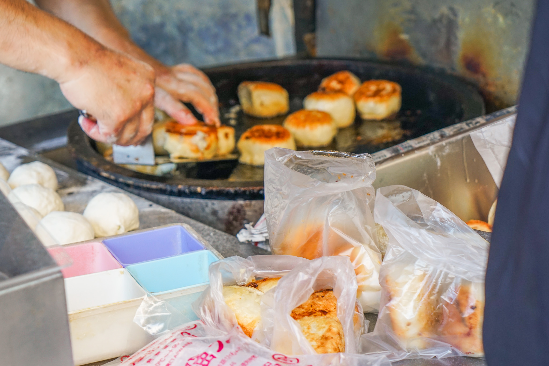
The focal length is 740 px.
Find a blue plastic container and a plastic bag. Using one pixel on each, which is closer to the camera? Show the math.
Blue plastic container: at (152, 244), depth ≈ 101.6 cm
Plastic bag: at (428, 279), depth ≈ 83.9 cm
Comparison: 83.9 < 101.6
Closer to the camera: plastic bag
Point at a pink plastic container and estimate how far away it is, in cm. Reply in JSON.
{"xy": [88, 259], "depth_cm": 97.7}
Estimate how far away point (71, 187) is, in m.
1.337
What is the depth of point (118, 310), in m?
0.858
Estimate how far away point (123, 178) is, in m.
1.277
